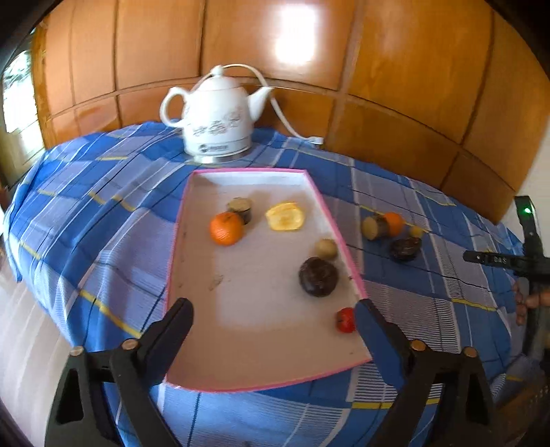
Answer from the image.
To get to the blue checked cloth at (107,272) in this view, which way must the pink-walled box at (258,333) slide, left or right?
Left
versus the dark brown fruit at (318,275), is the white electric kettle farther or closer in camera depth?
Farther
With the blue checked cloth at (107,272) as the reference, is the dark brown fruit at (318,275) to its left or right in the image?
Right
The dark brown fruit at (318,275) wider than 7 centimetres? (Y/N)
N
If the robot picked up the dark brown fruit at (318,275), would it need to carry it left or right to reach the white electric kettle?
Left
